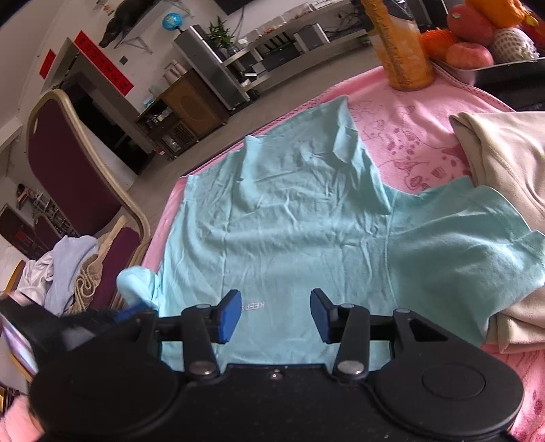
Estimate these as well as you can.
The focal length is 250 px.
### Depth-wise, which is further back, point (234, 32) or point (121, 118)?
point (121, 118)

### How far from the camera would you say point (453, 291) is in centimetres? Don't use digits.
fourteen centimetres

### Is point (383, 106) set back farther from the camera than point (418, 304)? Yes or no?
yes

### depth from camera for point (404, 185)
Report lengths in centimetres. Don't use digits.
twenty-three centimetres

